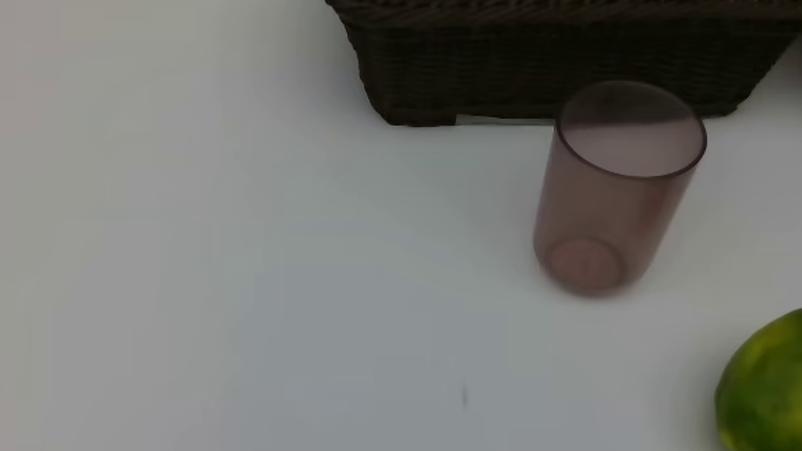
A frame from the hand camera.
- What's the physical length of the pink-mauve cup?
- 0.108 m
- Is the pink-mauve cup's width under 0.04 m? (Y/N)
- N
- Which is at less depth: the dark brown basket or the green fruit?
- the green fruit
